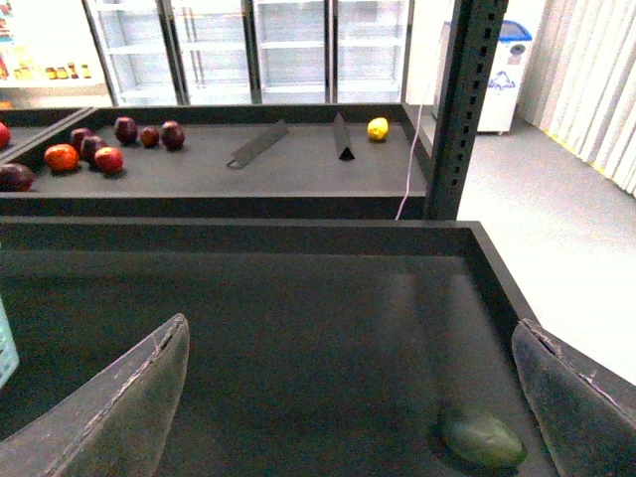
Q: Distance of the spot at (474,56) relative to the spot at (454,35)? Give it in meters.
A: I get 0.051 meters.
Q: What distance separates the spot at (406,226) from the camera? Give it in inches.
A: Close to 30.7 inches.
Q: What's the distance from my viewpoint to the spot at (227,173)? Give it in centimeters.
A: Approximately 114.0 centimeters.
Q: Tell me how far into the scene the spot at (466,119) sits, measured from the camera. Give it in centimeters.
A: 68.2 centimeters or so.
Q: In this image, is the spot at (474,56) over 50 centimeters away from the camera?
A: Yes
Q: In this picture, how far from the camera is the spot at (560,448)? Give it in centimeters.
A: The camera is 8.3 centimeters from the spot at (560,448).
